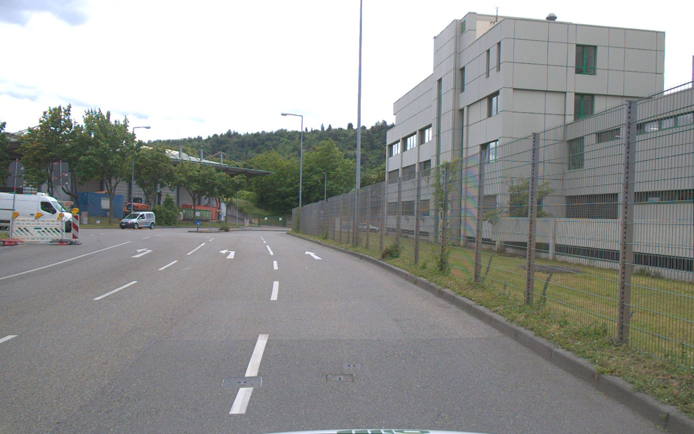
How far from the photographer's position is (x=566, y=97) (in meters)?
44.4

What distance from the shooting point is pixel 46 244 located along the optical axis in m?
26.1

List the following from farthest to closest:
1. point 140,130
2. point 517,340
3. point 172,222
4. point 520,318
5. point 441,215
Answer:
point 172,222 → point 140,130 → point 441,215 → point 520,318 → point 517,340

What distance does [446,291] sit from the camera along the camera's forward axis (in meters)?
11.1

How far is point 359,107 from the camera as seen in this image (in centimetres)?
2620

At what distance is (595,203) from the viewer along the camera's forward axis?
6.84 m

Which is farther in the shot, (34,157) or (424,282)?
(34,157)

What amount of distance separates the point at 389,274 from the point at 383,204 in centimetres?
567

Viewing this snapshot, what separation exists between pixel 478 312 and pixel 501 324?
99cm

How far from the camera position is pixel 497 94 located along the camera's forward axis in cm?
4543

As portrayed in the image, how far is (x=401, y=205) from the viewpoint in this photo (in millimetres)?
18483

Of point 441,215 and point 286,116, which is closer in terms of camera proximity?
point 441,215

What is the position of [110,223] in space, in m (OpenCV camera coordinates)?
(-31.12, 1.24, 74.81)

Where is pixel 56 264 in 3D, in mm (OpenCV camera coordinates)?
(-8904, 1458, 17537)

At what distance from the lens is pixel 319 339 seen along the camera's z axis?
7.40 m

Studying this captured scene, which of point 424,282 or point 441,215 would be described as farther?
point 441,215

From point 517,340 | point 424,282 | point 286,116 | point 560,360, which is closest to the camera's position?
point 560,360

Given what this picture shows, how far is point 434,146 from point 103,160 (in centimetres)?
3492

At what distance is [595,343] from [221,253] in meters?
18.9

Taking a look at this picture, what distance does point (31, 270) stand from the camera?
1580 cm

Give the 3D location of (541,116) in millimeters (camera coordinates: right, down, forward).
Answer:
(14289, -6963, 44154)

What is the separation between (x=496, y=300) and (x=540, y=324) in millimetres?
2104

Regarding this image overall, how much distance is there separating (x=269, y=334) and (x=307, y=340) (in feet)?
2.19
